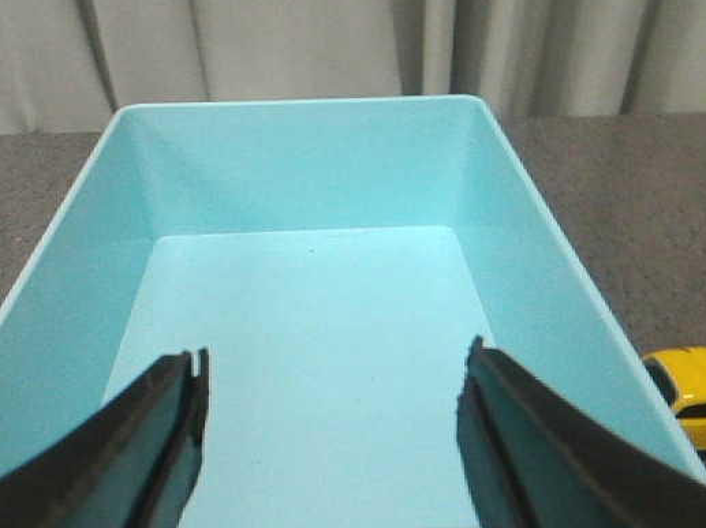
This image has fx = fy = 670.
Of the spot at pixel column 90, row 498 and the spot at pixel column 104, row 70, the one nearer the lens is the spot at pixel column 90, row 498.
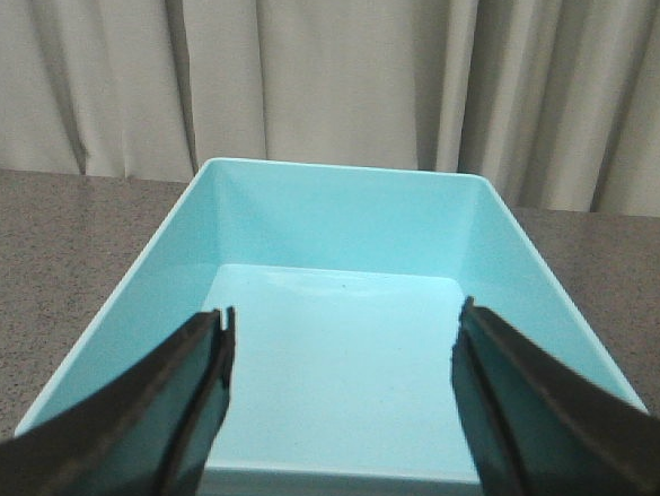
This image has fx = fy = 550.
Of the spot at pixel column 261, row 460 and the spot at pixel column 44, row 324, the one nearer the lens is the spot at pixel column 261, row 460.
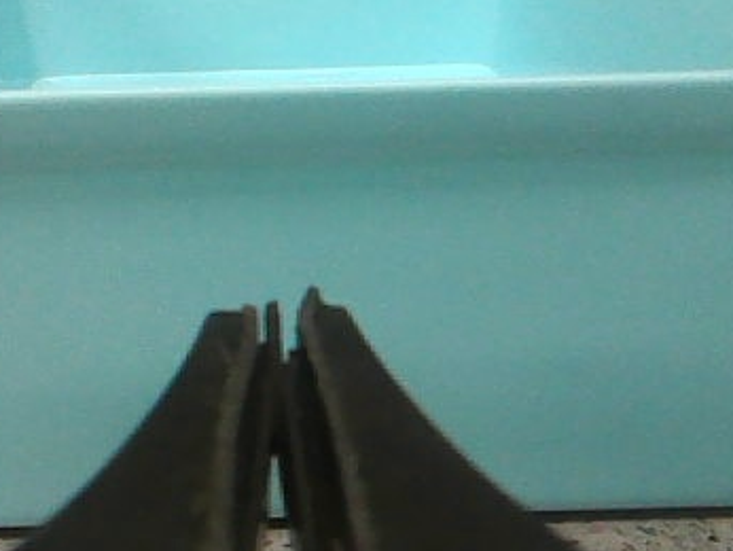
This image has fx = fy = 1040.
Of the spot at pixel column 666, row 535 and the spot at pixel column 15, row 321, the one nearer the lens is the spot at pixel column 15, row 321.
